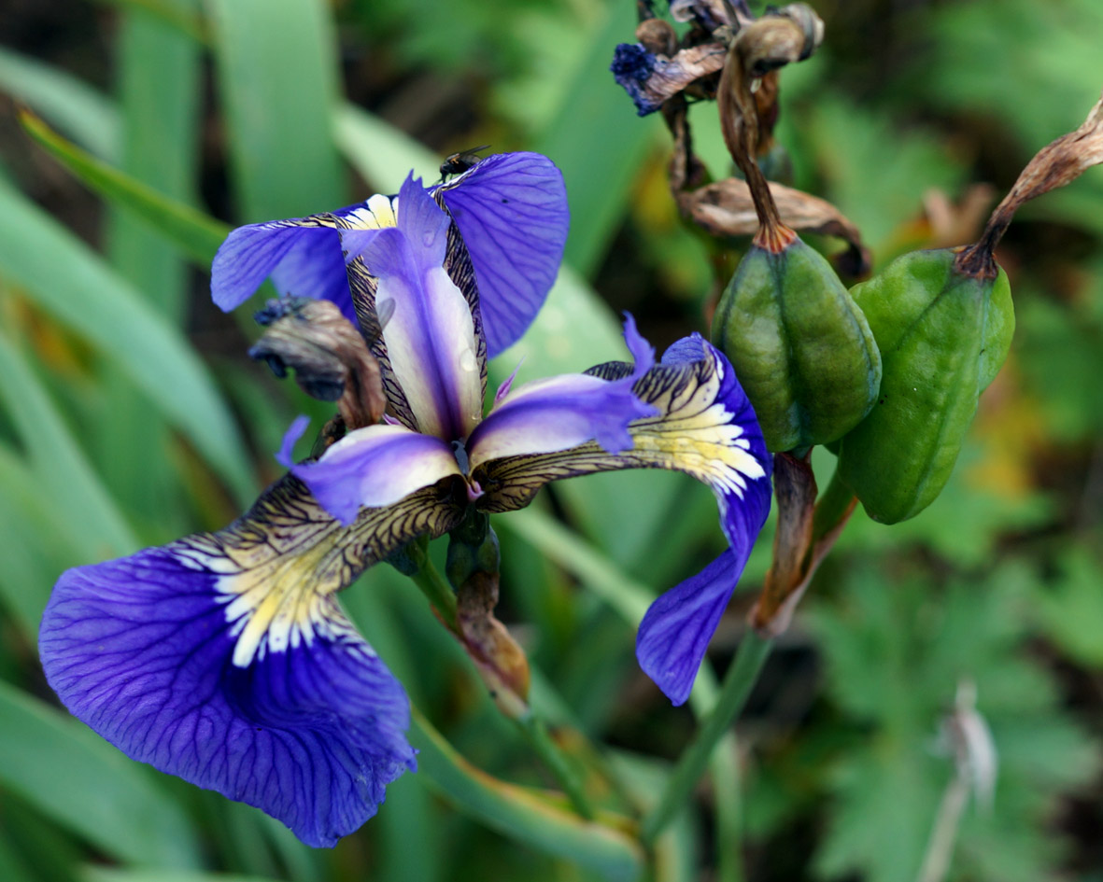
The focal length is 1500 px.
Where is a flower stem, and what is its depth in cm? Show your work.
Pixel: (523, 719)
Endpoints: (417, 560), (591, 819)
Size in pixels = √((591 − 417)² + (819 − 560)²) = 312 px
True size ≈ 3.9 cm
Distance = focal length × true size ÷ size in pixels = 1500 × 3.9 ÷ 312 = 18.8 cm
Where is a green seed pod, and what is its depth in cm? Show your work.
Pixel: (925, 377)
Endpoints: (884, 523), (953, 251)
Size in pixels = √((953 − 884)² + (523 − 251)²) = 281 px
True size ≈ 3.1 cm
Distance = focal length × true size ÷ size in pixels = 1500 × 3.1 ÷ 281 = 16.5 cm
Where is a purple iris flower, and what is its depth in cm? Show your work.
Pixel: (277, 572)
Endpoints: (128, 754), (629, 318)
Size in pixels = √((629 − 128)² + (754 − 318)²) = 664 px
True size ≈ 7.3 cm
Distance = focal length × true size ÷ size in pixels = 1500 × 7.3 ÷ 664 = 16.5 cm
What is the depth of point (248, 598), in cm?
16.3
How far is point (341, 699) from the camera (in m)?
0.156
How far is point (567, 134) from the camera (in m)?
0.273
